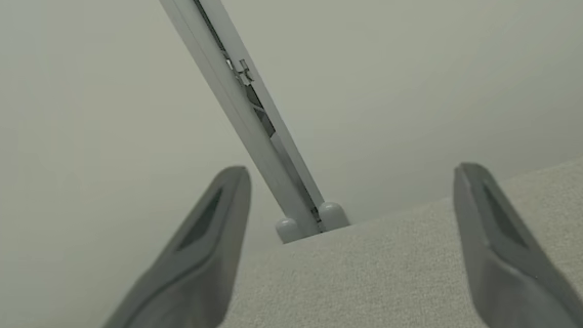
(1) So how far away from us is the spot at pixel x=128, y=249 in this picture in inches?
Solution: ~36 inches.
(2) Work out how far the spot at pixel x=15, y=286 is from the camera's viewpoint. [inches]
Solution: ~40 inches.
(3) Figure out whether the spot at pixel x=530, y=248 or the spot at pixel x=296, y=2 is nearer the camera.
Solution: The spot at pixel x=530, y=248.
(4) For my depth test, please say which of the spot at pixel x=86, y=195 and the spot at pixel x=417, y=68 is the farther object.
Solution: The spot at pixel x=86, y=195.
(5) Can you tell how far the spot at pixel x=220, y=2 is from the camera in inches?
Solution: ~26 inches.
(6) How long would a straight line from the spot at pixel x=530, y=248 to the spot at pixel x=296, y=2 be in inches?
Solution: ~24 inches.
